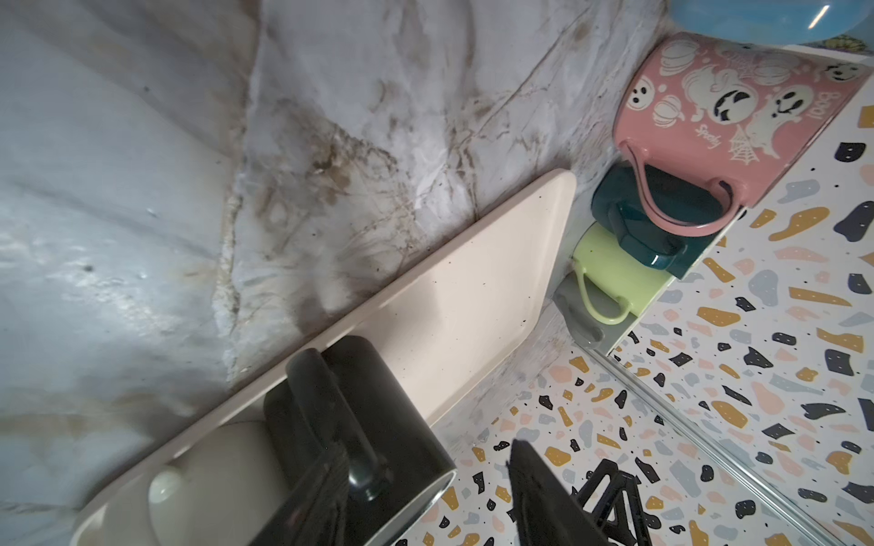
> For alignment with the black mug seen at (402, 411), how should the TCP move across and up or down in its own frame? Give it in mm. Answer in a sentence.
It's 15 mm to the left and 51 mm down in the gripper's frame.
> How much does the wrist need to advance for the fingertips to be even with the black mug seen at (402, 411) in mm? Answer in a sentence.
Depth-wise, along the approach, the black mug seen at (402, 411) lies in front of the fingers by 67 mm.
